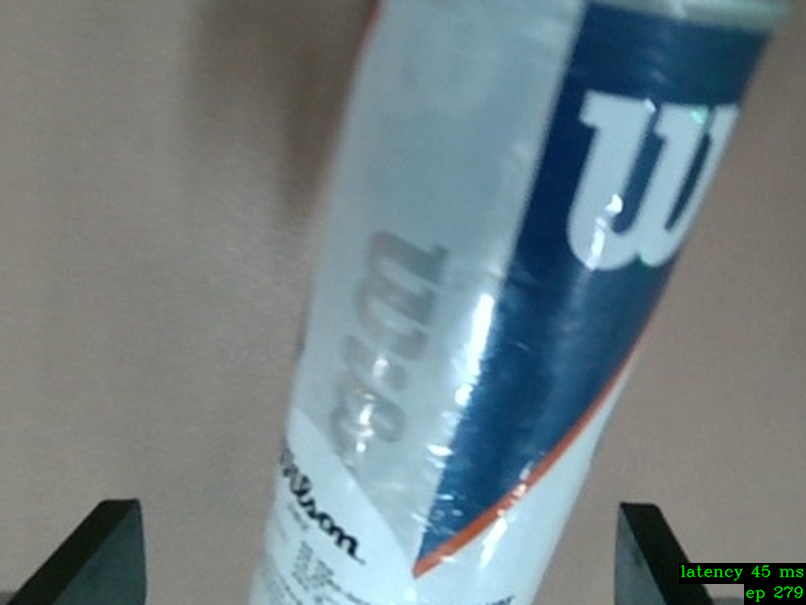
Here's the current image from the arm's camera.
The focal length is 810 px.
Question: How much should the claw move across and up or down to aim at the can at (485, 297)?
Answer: right: 2.0 centimetres; up: 5.5 centimetres

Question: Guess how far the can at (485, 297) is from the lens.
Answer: 14.1 centimetres

